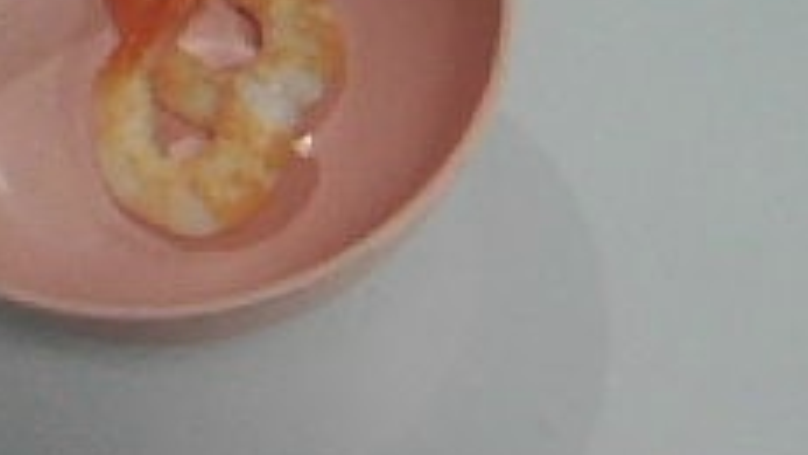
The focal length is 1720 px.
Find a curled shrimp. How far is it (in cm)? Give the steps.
Position in the image: (197, 190)
Endpoints: (96, 82), (323, 95)
Apparent size = sqrt((323 - 96)^2 + (95 - 82)^2) = 227 px
Physical size: about 4.8 cm
Depth = focal length * physical size / apparent size = 1720 * 4.8 / 227 = 36.4 cm
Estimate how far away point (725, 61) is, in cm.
39.1
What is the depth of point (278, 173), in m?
0.357
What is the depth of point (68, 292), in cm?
34.4
